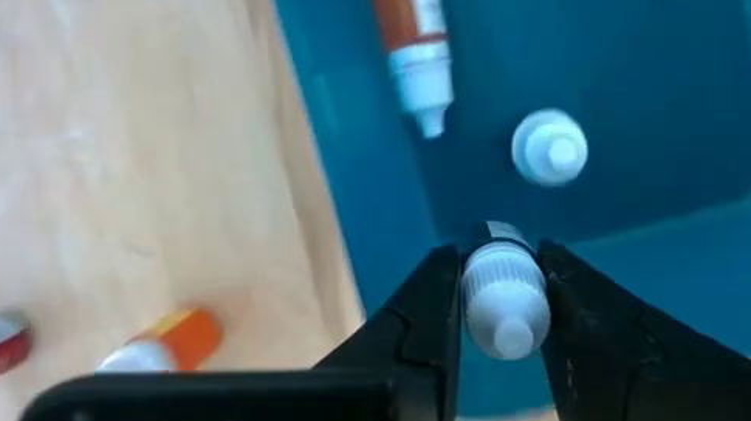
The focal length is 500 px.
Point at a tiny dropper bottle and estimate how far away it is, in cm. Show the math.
Location: (504, 301)
Edge pixels: (462, 290), (545, 290)
Apparent span = 545 - 462 = 83 px
Physical span ≈ 1.4 cm
Depth = focal length × physical span / apparent span = 500 × 1.4 / 83 = 8.4 cm
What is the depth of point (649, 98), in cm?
14.8
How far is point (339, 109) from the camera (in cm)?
15.1
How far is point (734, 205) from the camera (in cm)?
15.1
